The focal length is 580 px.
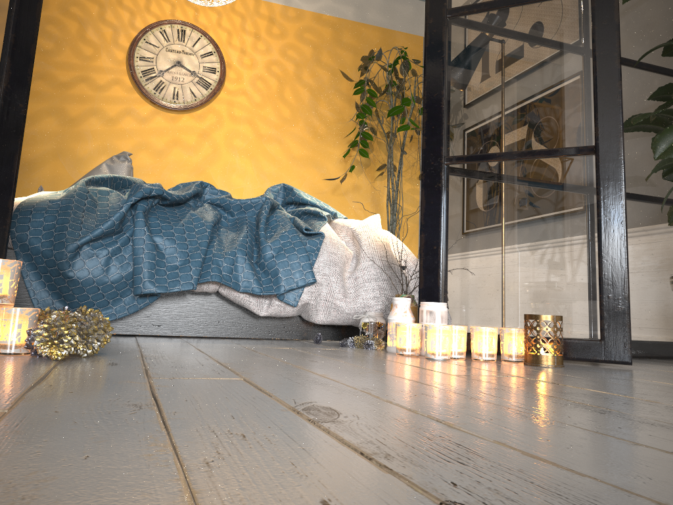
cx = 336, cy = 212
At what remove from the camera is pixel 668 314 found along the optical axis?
233cm

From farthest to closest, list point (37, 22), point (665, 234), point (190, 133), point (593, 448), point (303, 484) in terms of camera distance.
point (190, 133) → point (665, 234) → point (37, 22) → point (593, 448) → point (303, 484)

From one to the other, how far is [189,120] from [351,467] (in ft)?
14.0

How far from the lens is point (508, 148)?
1943 millimetres

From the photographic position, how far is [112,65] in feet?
14.2

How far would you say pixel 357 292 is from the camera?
225cm

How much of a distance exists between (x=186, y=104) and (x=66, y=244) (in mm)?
2672

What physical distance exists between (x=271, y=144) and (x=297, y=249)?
8.43ft

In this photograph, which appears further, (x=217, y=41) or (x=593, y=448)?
(x=217, y=41)

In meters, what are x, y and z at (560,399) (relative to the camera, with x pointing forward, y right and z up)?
(0.94, 0.36, -0.30)

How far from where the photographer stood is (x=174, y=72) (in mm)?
4425

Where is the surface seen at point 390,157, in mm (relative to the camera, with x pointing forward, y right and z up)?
(4519, 421, 429)

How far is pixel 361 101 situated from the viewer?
14.8ft

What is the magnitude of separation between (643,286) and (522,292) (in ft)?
2.57

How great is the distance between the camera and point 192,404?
72cm

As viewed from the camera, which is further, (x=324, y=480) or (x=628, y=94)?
(x=628, y=94)

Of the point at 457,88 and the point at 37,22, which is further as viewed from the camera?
the point at 457,88

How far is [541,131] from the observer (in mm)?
1904

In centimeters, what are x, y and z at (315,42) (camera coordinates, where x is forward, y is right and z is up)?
(492, -18, 144)

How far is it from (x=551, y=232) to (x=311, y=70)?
11.2ft

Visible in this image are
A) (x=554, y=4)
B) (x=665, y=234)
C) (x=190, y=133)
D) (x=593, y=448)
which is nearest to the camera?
(x=593, y=448)

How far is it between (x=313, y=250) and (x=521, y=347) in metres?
0.88

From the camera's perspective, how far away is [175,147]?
4.39 meters
